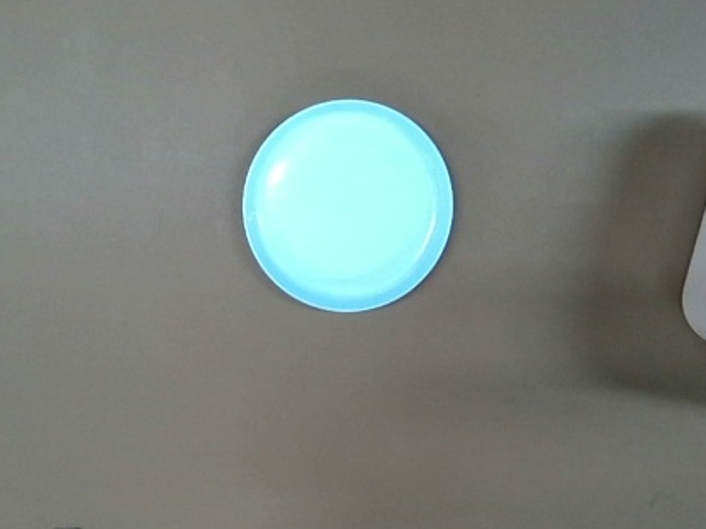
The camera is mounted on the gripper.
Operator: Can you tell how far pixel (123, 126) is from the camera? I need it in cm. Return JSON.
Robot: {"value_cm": 59.5}
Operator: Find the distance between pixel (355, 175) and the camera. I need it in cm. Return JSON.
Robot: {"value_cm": 59.7}
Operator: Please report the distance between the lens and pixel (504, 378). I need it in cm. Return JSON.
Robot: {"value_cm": 62.4}
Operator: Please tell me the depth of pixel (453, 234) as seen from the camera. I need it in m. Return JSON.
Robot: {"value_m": 0.612}
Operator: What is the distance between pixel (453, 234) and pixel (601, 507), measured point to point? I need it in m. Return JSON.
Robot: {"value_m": 0.306}
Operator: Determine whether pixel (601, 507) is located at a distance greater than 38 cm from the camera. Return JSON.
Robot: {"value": true}
